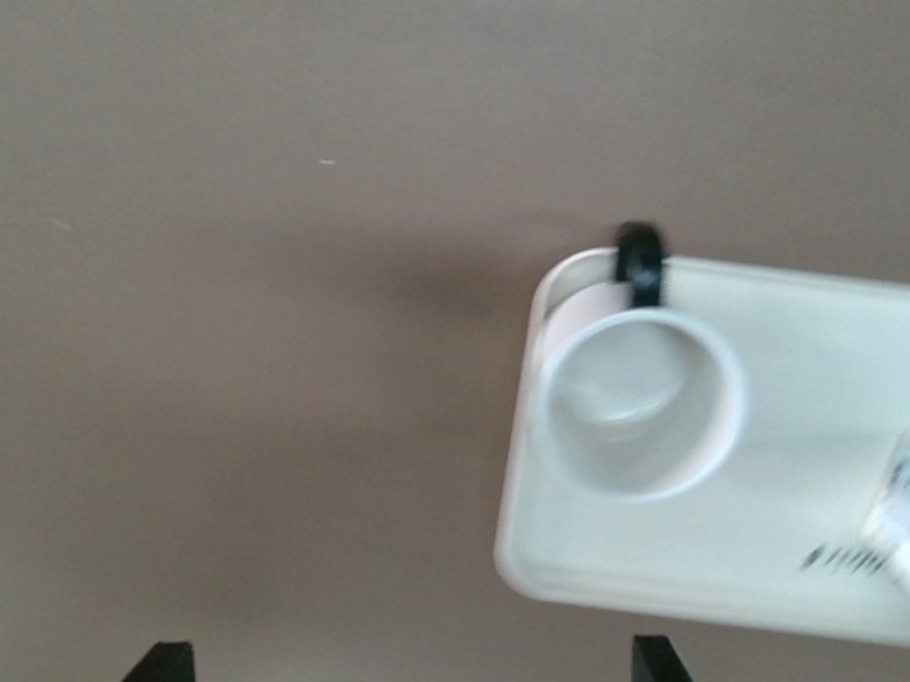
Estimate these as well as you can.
- If you faced the camera, which of your ears, left or right, would be farther from the cup? Return JSON.
- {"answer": "right"}
- Sliding the camera sideways to get the black loop handle out of the shot quickest, which way should it move, right or left? Return JSON.
- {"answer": "left"}
